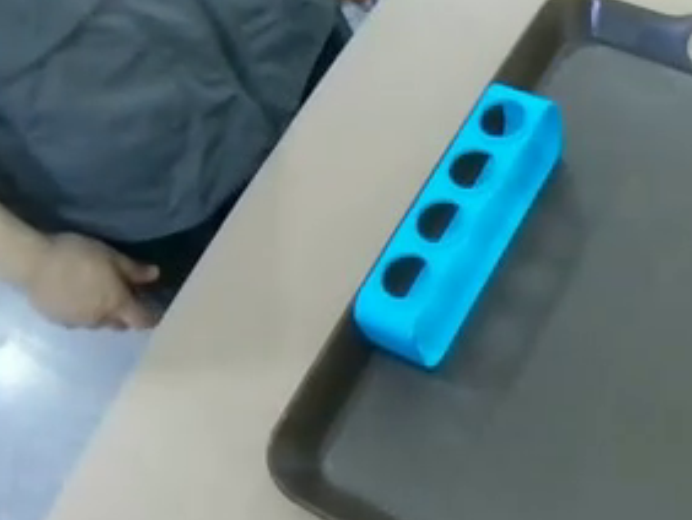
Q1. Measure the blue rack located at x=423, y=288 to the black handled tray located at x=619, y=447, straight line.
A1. Roughly 14.0 centimeters.

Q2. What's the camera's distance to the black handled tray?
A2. Around 48.8 centimeters.

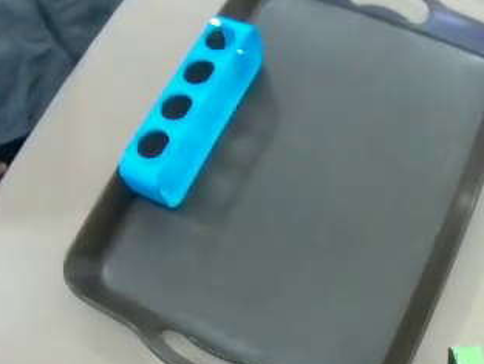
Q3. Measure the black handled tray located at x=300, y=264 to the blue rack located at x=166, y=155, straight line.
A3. Roughly 13.9 centimeters.

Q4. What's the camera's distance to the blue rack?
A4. Around 44.1 centimeters.

